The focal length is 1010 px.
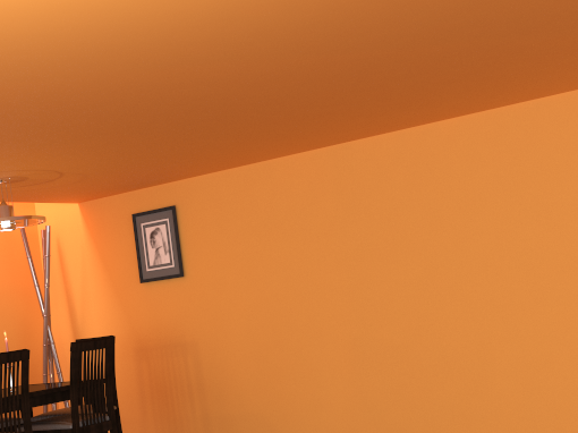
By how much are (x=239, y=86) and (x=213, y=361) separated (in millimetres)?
2692

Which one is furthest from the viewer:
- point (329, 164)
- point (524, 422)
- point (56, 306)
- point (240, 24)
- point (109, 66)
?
point (56, 306)

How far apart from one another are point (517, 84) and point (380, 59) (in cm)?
112

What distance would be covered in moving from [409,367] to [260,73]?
2.34 meters

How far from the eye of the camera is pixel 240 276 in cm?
609

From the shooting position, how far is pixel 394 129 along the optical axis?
5.50 metres

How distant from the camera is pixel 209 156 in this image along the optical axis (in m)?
5.56

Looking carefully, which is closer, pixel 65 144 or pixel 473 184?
pixel 65 144

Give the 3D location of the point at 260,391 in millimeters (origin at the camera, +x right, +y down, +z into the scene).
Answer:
(-173, 1056, 6015)

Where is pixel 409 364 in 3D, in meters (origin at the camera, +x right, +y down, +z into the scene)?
(0.65, 0.81, 5.49)

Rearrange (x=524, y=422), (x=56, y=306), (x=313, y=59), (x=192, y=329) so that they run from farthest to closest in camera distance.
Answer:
(x=56, y=306) → (x=192, y=329) → (x=524, y=422) → (x=313, y=59)

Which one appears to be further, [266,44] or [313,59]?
[313,59]

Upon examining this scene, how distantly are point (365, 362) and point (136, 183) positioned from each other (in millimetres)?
1803

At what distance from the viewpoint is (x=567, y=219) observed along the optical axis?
506cm

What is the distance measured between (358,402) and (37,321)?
8.19 ft

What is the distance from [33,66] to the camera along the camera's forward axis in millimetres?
3195

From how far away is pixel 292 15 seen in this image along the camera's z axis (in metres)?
3.05

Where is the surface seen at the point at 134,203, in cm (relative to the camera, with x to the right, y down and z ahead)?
(-101, -9, 655)

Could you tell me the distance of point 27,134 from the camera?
4.25 m

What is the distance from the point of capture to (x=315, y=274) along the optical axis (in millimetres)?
5812

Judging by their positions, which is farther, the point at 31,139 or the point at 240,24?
the point at 31,139

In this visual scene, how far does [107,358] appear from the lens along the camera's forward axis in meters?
5.08

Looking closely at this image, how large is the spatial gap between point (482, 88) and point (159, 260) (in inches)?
102
